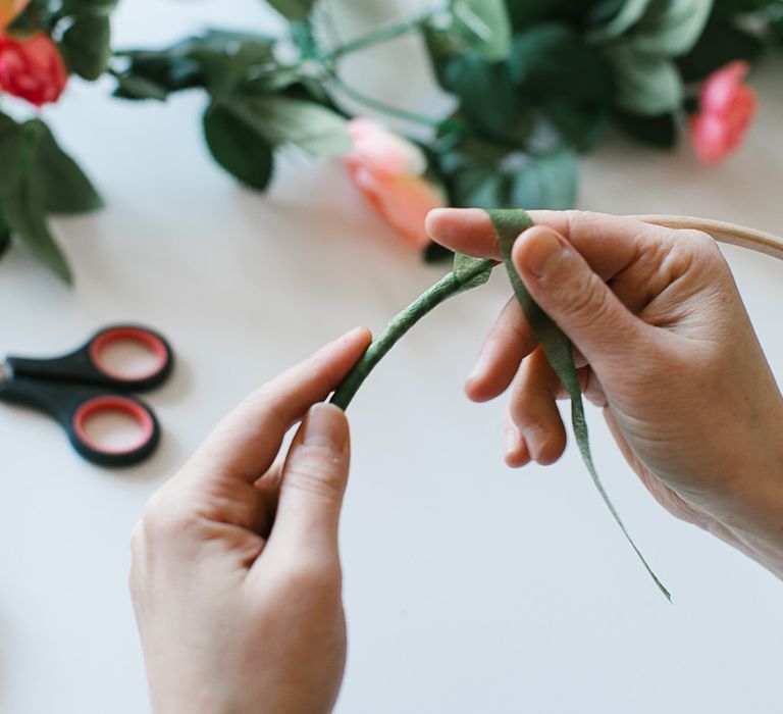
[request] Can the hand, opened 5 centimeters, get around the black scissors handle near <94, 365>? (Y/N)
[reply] Y
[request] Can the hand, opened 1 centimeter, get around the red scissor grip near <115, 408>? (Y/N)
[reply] N
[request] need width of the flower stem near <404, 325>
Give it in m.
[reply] 0.007 meters wide.
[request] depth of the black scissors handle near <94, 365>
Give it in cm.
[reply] It's 70.9 centimeters away.
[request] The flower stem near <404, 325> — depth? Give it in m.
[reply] Somewhere near 0.556 meters.
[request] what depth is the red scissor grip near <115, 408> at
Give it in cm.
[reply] Approximately 70.7 centimeters.
